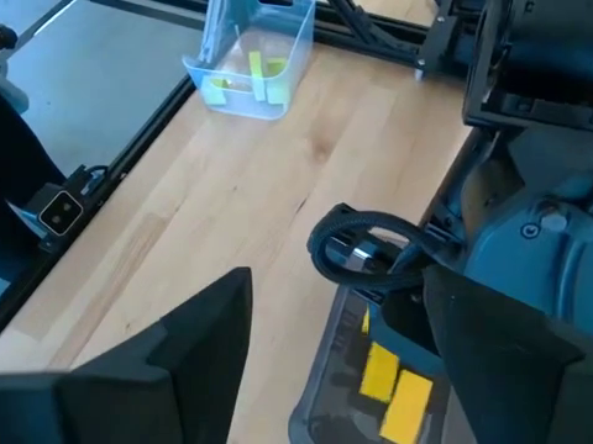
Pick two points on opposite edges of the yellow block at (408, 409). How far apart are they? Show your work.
True span ~ 3.1 cm
Edges: (390, 403), (423, 414)
Apparent span = sqrt((423 - 390)**2 + (414 - 403)**2) = 35 px
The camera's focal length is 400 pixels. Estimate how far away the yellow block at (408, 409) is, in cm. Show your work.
Distance from the camera = focal length * true span / apparent span = 400 * 3.1 / 35 = 35.4 cm
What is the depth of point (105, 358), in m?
0.06
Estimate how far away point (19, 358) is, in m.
0.42
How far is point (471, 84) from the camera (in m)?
0.19
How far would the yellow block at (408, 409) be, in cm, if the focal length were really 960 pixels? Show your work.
Distance from the camera = focal length * true span / apparent span = 960 * 3.1 / 35 = 85.0 cm
